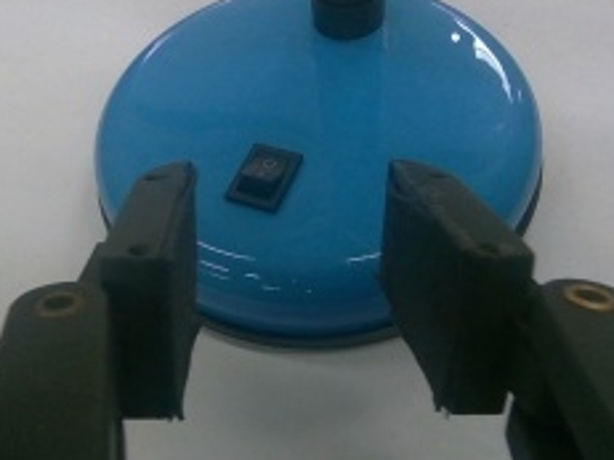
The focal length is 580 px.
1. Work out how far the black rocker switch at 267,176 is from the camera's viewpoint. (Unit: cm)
Approximately 15.9 centimetres
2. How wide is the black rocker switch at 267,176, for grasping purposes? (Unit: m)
Approximately 0.013 metres
